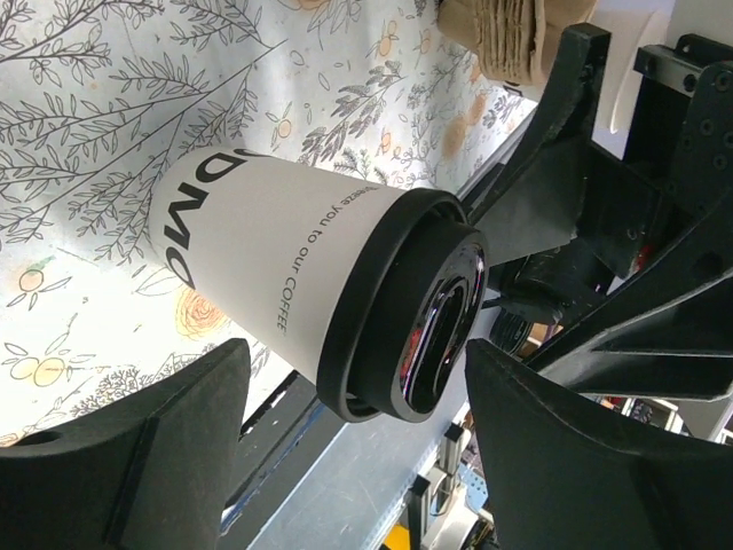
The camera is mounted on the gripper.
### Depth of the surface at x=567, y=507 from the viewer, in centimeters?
Depth: 7.5 cm.

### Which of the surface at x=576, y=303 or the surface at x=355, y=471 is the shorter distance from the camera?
the surface at x=576, y=303

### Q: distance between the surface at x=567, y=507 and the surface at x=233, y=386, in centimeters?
Roughly 8.5 cm in a straight line.

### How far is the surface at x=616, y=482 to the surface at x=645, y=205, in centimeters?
Best guess: 17.1 cm.

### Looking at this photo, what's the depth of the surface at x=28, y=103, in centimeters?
Depth: 15.4 cm.

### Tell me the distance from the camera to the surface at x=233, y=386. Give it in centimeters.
It's about 12.8 cm away.

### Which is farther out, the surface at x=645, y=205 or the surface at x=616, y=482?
Farther: the surface at x=645, y=205

